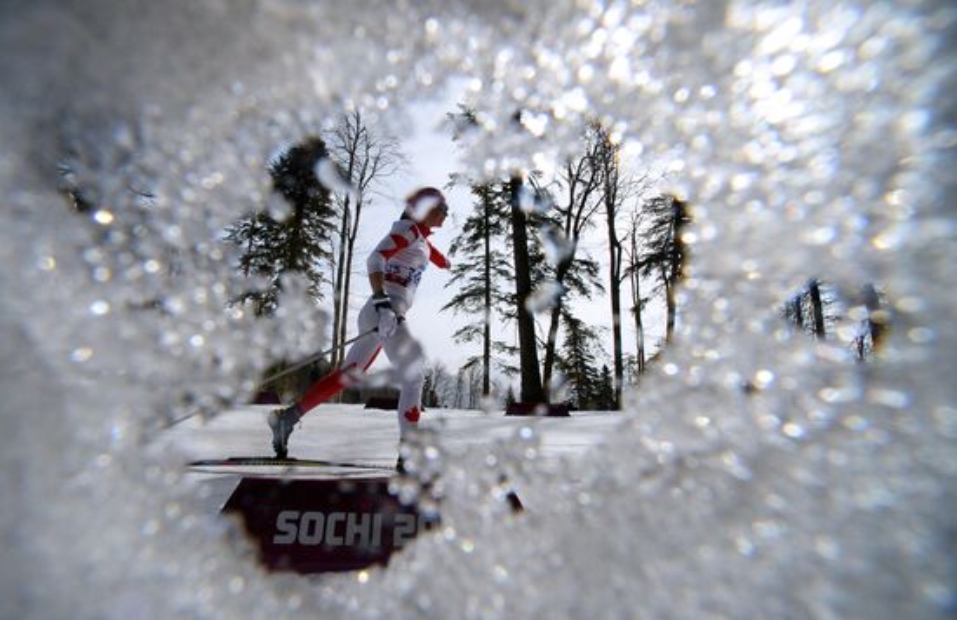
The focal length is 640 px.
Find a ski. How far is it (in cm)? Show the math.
Position in the image: (284, 464)
Endpoints: (190, 462), (394, 469)
Apparent size = sqrt((394 - 190)**2 + (469 - 462)**2) = 204 px
True size ~ 135.0 cm
Distance = focal length * true size / apparent size = 640 * 135.0 / 204 = 423.5 cm
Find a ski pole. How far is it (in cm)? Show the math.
Position in the image: (282, 373)
Endpoints: (162, 427), (378, 328)
Apparent size = sqrt((378 - 162)**2 + (427 - 328)**2) = 238 px
True size ~ 119.2 cm
Distance = focal length * true size / apparent size = 640 * 119.2 / 238 = 320.5 cm
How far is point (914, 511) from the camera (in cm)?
125.1
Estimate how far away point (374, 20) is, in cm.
156.8
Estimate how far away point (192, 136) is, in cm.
160.4
